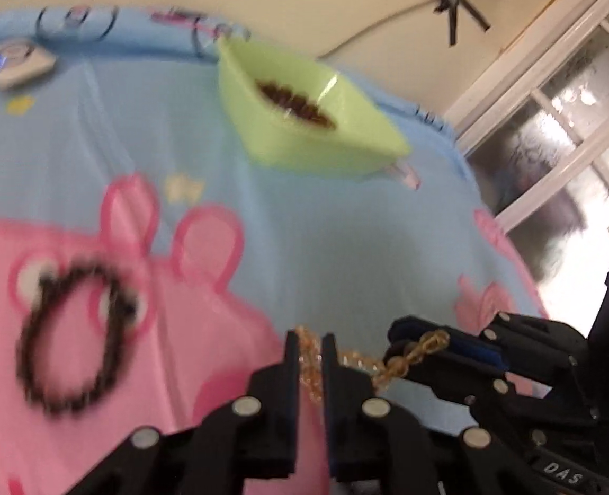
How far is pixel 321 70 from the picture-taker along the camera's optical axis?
346 millimetres

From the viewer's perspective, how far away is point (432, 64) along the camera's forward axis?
49.4 cm

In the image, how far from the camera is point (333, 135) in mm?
225

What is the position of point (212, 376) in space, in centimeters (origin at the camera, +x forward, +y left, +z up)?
(13.6, 4.2, -5.8)

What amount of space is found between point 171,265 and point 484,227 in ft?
1.493

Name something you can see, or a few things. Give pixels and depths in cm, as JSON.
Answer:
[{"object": "bed", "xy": [38, 156], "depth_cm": 14.4}]

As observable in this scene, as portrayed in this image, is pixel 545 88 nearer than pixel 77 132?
No

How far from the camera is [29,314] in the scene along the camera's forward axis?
10.3 centimetres

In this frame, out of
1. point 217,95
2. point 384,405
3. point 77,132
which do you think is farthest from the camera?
point 217,95

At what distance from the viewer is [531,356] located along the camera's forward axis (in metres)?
0.127

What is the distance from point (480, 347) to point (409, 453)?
80 mm

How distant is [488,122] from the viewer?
61.4 centimetres

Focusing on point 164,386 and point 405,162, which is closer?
point 164,386

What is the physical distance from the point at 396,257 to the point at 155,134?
21.3cm

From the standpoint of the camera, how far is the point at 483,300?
317 mm

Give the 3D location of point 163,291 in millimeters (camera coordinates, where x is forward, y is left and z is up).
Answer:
(147, 68, -21)

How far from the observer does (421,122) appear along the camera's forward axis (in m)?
0.542

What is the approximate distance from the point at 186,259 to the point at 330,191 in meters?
0.149
